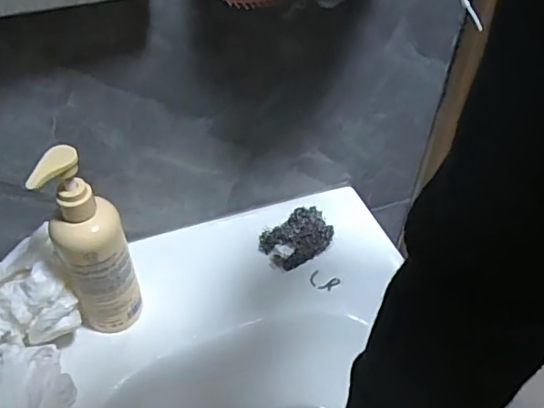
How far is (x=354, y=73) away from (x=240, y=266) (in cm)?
23.2

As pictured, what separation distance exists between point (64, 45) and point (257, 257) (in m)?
0.284

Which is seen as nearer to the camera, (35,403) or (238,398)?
(35,403)

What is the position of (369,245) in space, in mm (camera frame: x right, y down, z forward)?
(107, 46, 570)

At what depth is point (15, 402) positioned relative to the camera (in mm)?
384

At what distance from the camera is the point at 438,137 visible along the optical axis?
0.629m

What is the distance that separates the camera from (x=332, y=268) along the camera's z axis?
0.551 m

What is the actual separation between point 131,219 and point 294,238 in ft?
0.572

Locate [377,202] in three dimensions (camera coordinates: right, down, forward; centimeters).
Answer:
(14.0, -0.2, 69.0)

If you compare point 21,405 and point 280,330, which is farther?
point 280,330

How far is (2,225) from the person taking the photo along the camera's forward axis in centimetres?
48.6

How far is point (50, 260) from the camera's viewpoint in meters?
0.463

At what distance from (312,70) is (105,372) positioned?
13.26 inches

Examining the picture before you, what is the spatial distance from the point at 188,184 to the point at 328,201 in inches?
6.40

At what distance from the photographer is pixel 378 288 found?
537mm

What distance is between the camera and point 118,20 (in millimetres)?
380

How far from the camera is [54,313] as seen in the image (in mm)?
432

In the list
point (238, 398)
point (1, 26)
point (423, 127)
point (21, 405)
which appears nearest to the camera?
point (1, 26)

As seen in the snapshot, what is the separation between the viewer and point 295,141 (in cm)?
55.6

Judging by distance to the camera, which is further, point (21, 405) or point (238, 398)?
point (238, 398)

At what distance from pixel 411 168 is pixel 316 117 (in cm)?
18.4

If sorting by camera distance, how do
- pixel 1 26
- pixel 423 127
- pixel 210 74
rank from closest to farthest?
pixel 1 26, pixel 210 74, pixel 423 127

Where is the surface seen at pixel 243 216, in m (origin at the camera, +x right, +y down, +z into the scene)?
(-0.032, 0.014, 0.595)
